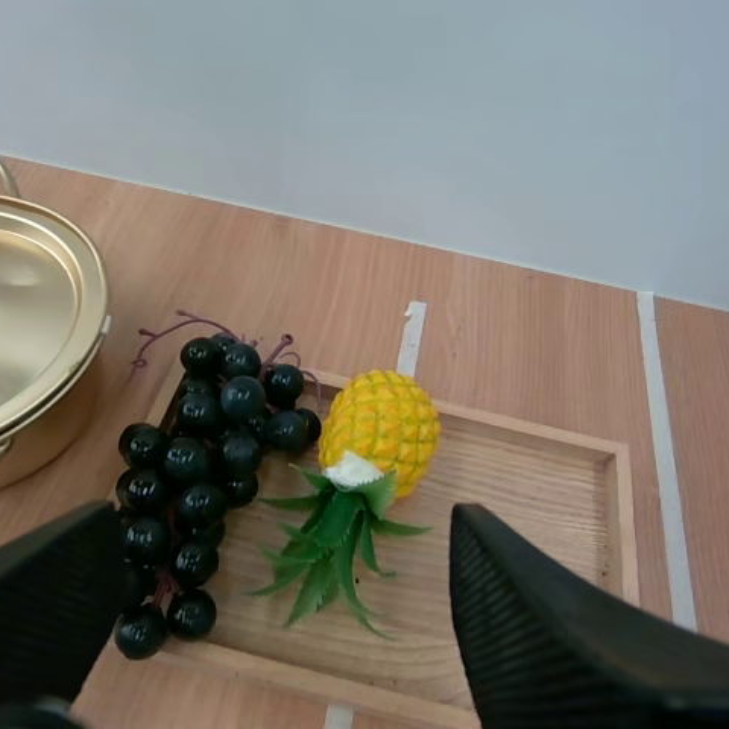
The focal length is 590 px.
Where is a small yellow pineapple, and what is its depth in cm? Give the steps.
Pixel: (381, 418)
Edges: (331, 408), (435, 448)
Size in the image = √((435 − 331)² + (448 − 408)²) = 111 px
Actual size ≈ 5.3 cm
Distance = focal length × actual size ÷ size in the image = 590 × 5.3 ÷ 111 = 28.2 cm
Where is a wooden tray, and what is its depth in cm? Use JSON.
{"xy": [556, 485], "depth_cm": 32.6}
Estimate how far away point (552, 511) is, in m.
0.32
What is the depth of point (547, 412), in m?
0.37
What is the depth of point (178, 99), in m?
0.39
